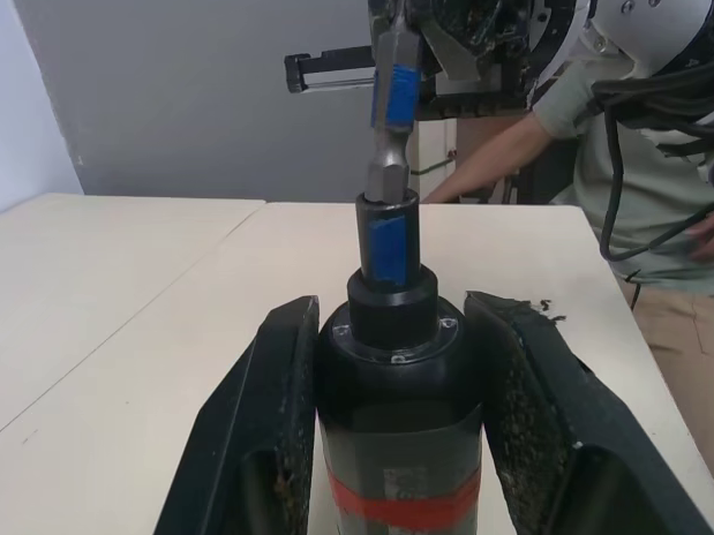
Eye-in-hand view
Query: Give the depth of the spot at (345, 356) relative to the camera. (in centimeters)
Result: Maybe 7.9 centimeters.
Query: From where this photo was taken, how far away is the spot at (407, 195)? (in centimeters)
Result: That's 7.5 centimeters.
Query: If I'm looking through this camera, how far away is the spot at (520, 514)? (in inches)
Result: I'd estimate 2.8 inches.
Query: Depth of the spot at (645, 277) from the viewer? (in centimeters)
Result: I'd estimate 84.6 centimeters.
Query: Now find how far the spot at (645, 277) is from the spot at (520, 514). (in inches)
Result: Roughly 36.6 inches in a straight line.
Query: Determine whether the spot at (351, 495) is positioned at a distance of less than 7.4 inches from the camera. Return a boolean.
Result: true
